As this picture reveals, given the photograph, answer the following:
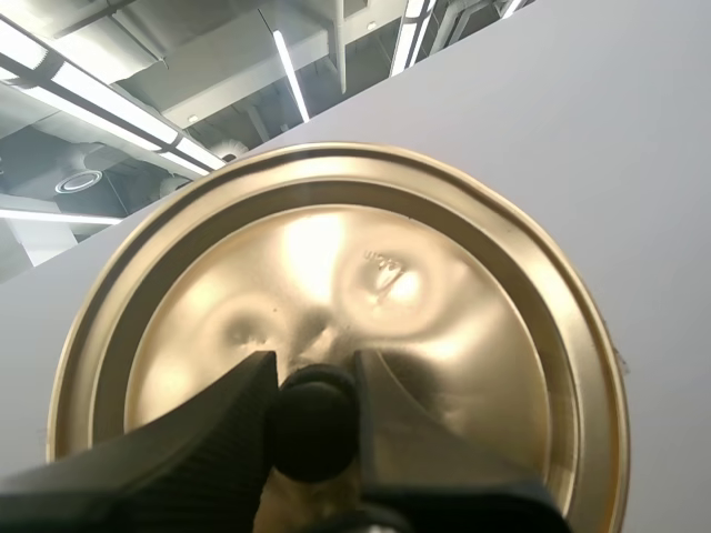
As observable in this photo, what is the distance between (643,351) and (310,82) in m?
1.994

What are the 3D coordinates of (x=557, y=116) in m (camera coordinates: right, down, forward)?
(0.157, -0.121, 0.347)

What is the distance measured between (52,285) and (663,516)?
443 millimetres

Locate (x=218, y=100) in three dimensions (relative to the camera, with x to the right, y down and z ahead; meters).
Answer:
(-0.612, -0.695, 1.811)

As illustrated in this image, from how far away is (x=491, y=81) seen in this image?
1.168 feet

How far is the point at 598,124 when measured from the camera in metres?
0.344

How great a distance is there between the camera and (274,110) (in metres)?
1.968

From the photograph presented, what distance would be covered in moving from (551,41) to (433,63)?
10.3 centimetres

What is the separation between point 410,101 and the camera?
0.352m

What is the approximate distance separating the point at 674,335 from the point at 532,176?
153mm

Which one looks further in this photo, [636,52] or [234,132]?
[234,132]

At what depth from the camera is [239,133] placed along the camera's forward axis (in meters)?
1.989

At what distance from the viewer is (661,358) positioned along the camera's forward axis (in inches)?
11.77

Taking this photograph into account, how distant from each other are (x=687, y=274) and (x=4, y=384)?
49.2cm

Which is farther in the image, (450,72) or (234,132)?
(234,132)

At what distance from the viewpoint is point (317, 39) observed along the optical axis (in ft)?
5.821

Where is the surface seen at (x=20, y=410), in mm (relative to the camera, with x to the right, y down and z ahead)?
(-235, 100, 293)

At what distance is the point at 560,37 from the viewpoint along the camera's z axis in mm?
365

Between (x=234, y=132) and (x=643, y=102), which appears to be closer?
(x=643, y=102)

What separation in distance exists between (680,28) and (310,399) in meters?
0.441

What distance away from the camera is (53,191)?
62.42 inches
